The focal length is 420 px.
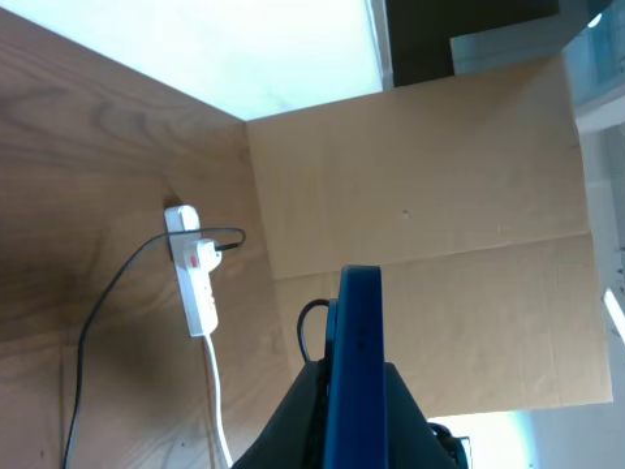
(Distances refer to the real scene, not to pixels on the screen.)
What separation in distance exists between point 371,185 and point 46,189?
0.688 metres

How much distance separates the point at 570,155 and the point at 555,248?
210 millimetres

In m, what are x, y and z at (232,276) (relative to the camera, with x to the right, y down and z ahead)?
(-0.158, 0.085, 0.871)

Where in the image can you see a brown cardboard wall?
(429, 222)

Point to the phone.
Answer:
(360, 365)

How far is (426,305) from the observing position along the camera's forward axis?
1.009 metres

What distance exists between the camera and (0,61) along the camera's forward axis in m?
0.441

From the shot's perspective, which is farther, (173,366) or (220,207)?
(220,207)

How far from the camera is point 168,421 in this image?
598mm

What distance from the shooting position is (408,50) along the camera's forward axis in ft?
3.217

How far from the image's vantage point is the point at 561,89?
876 mm

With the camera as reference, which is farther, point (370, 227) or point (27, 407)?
point (370, 227)

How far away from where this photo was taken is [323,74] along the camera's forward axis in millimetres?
808

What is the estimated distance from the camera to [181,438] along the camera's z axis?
621mm

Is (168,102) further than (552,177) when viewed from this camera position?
No

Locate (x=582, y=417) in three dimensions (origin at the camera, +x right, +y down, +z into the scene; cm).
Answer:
(228.2, 154.8, 333.7)

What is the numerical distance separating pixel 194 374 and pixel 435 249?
1.955 ft

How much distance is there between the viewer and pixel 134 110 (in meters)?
0.647

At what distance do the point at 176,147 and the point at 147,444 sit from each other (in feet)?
1.499
